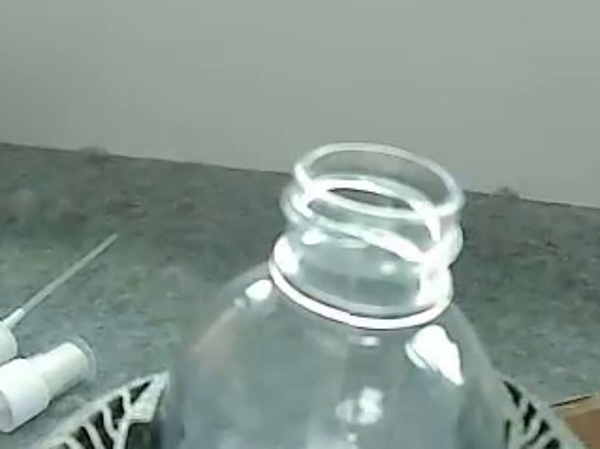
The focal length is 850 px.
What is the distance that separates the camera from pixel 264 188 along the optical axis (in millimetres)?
477

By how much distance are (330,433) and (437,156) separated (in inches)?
14.62

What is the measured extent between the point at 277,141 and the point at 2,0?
179 mm

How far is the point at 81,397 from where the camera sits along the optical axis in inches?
12.75

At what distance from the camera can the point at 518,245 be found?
16.54 inches

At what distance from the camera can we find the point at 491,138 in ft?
1.490

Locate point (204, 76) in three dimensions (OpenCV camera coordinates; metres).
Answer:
(-0.054, -0.084, 0.479)

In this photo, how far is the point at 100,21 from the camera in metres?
0.480

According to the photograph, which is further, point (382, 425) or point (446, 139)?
point (446, 139)

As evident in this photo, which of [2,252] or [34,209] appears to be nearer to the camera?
[2,252]

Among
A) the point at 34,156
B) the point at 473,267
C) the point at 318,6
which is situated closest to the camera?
the point at 473,267

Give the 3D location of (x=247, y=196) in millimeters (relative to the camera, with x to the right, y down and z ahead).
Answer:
(-29, -16, 470)

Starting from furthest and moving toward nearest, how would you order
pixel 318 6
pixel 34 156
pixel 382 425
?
pixel 34 156, pixel 318 6, pixel 382 425

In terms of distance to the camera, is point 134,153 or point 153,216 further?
point 134,153

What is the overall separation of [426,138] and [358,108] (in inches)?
1.59

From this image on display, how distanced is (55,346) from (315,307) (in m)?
0.267

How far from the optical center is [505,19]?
423mm

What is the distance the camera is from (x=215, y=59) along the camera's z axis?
472 mm

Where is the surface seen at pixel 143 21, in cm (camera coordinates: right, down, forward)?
(-8.7, -11.3, 47.3)

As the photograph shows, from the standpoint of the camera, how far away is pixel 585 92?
16.95 inches

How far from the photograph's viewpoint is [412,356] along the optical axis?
4.32 inches

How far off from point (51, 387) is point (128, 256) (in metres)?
0.113

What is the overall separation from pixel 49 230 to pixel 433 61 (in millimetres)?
218
